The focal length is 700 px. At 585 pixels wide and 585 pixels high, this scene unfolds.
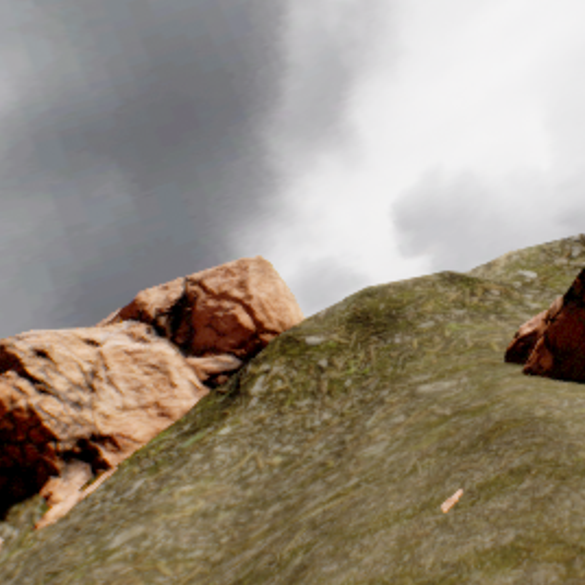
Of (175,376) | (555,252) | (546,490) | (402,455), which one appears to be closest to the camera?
(546,490)

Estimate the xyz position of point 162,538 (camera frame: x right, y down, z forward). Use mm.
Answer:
(-4307, 8814, 27539)

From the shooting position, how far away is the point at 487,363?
29.8 meters

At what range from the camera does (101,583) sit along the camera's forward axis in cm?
2536

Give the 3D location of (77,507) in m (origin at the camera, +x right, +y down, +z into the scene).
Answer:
(-10.41, 10.97, 40.19)

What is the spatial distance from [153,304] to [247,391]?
14.3 metres

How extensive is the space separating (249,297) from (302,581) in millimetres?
35807

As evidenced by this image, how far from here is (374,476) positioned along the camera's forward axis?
22.4 metres

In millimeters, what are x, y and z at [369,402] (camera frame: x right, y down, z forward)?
(3728, 5071, 32387)

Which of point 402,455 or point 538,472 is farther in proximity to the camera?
point 402,455

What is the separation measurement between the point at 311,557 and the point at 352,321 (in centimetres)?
2611

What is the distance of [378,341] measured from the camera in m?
39.2

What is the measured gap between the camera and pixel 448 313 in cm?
4002

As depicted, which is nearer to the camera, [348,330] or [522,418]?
[522,418]

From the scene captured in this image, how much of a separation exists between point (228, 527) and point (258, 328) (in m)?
25.3

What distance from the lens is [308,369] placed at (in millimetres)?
40185

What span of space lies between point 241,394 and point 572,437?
88.8 ft

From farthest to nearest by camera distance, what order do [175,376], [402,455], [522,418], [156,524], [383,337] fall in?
[175,376], [383,337], [156,524], [402,455], [522,418]

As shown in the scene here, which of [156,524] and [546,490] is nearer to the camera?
[546,490]

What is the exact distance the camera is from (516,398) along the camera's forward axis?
22.2m

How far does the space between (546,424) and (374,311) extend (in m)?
25.5

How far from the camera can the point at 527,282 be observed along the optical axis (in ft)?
140

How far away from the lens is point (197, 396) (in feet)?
155
